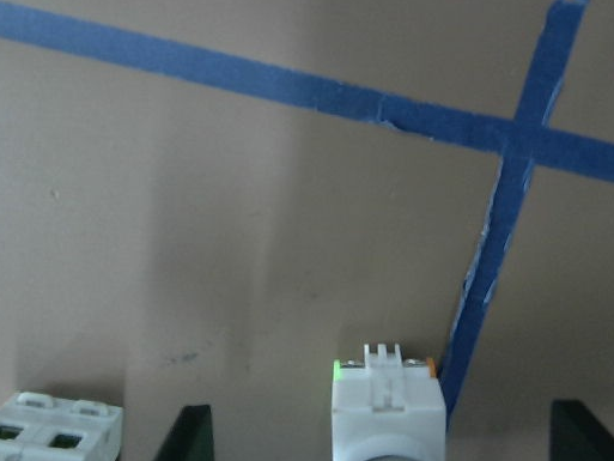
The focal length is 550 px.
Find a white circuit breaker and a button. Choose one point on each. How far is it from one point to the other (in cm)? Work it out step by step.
White circuit breaker: pixel (31, 446), depth ~ 15.6 cm
Button: pixel (387, 412), depth ~ 14.3 cm
Difference across the image ~ 10.1 cm
Depth difference = 15.6 - 14.3 = 1.3 cm
Distance = sqrt(difference across the image**2 + depth difference**2) = sqrt(10.1**2 + 1.3**2) = 10.2 cm
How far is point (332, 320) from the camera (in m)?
0.17
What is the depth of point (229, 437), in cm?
18.5
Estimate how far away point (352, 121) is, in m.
0.16
